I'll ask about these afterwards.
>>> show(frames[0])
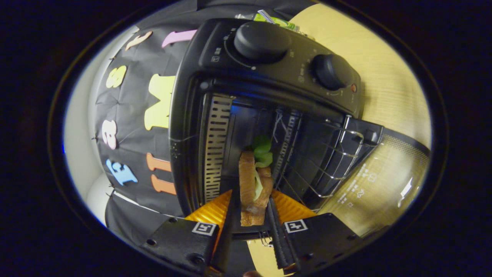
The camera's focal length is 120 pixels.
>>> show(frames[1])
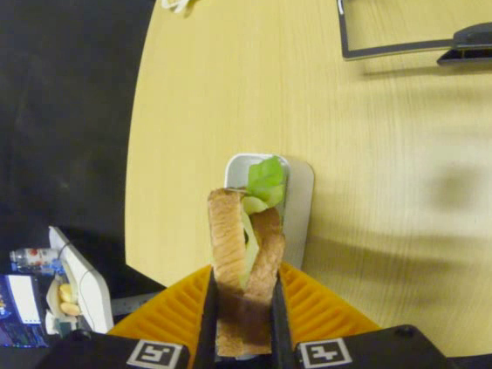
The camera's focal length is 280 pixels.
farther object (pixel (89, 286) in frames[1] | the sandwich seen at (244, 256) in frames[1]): pixel (89, 286) in frames[1]
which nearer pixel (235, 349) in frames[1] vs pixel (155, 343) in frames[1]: pixel (155, 343) in frames[1]
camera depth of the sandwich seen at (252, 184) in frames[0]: 0.11 m
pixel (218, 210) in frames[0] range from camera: 0.09 m
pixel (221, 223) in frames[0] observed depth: 0.07 m
